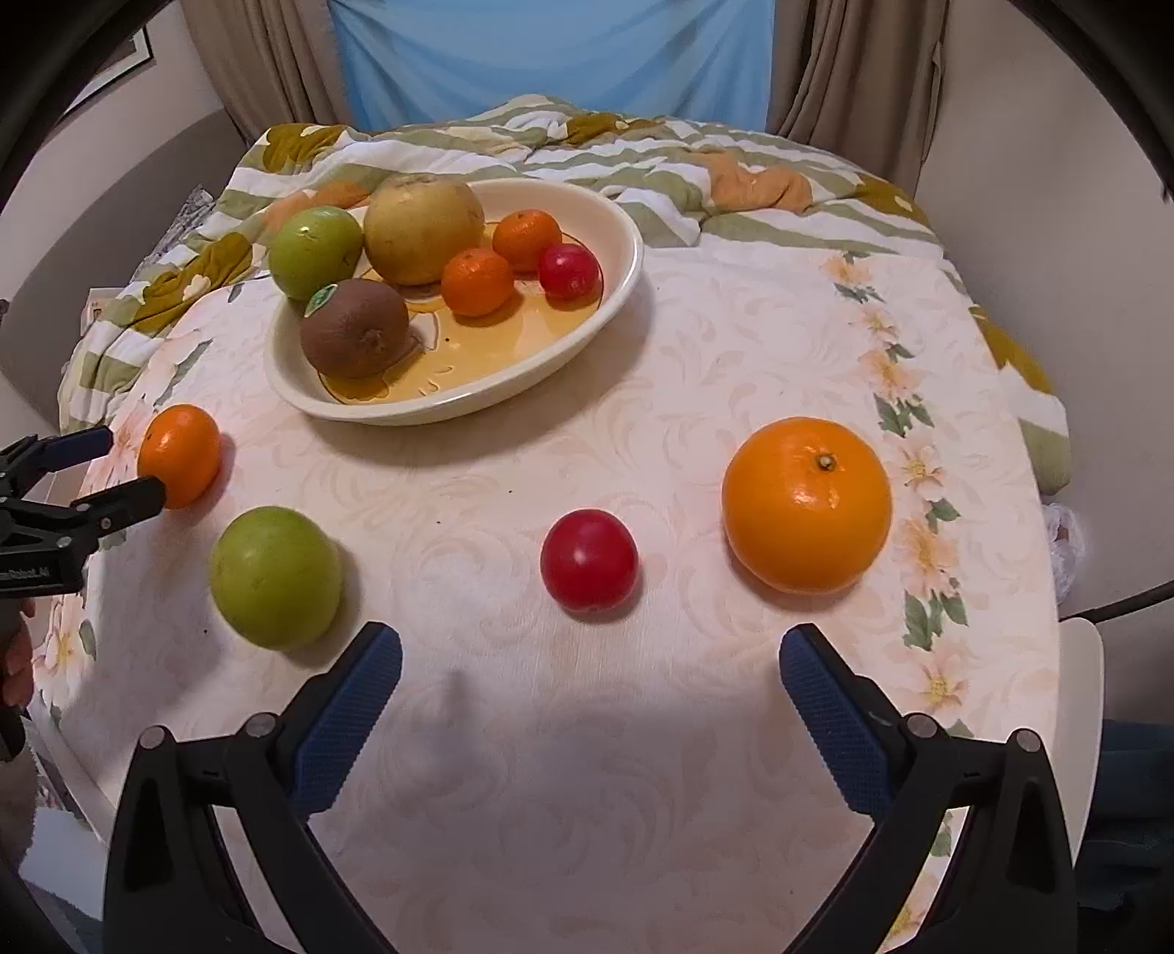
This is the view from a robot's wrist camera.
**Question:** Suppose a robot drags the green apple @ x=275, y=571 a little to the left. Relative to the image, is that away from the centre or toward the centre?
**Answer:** Away from the centre

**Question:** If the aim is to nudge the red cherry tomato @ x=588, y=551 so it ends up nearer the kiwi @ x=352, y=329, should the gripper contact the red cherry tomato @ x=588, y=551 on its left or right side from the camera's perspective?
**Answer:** Right

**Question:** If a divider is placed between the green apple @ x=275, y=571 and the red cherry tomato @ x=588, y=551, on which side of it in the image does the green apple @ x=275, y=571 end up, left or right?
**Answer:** Left

